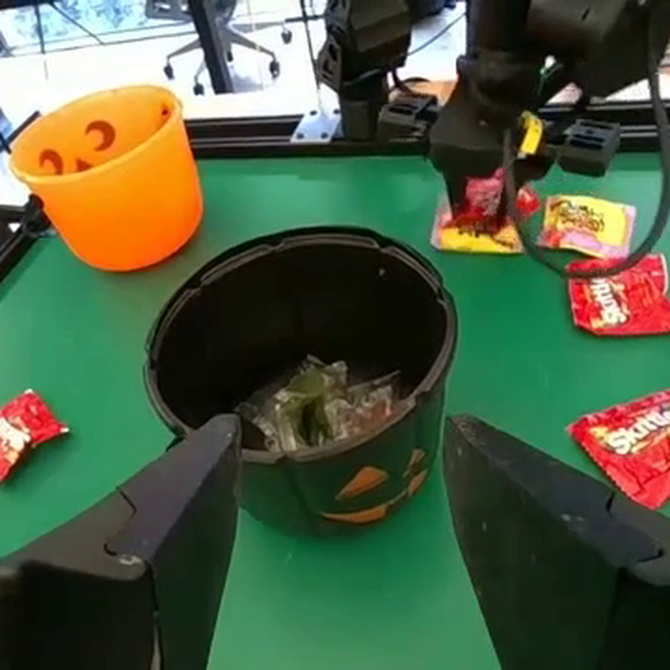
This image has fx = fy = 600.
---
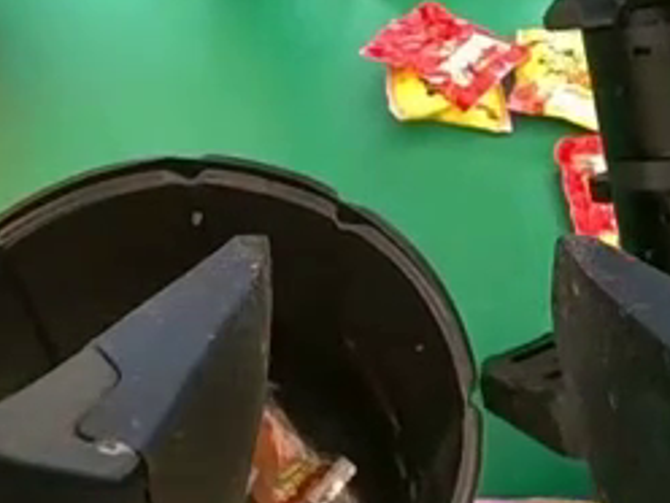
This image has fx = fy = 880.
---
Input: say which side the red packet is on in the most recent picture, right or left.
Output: right
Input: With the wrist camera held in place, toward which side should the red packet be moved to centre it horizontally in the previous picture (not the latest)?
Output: right
